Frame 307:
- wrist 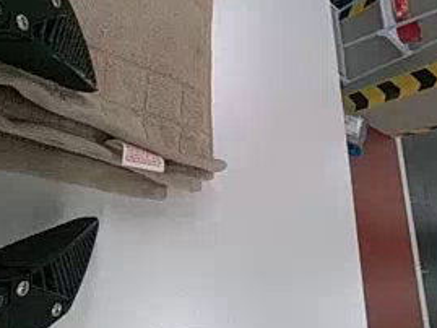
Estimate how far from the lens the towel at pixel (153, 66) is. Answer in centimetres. 25.3
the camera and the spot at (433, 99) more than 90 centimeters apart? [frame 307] Yes
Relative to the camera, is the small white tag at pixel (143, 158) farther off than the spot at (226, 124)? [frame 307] No
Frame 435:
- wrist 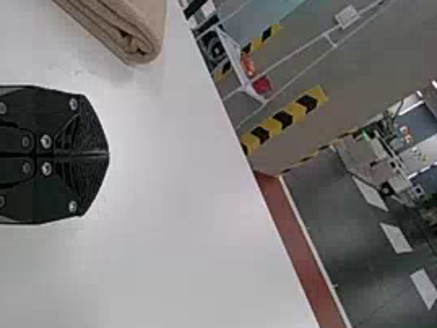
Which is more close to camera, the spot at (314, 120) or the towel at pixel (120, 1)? towel at pixel (120, 1)
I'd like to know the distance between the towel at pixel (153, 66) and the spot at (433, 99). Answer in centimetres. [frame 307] 223.8
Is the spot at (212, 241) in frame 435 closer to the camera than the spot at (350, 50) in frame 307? Yes
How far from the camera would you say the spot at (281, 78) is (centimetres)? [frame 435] 234.5
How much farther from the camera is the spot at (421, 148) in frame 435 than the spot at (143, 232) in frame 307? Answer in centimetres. 1008.8
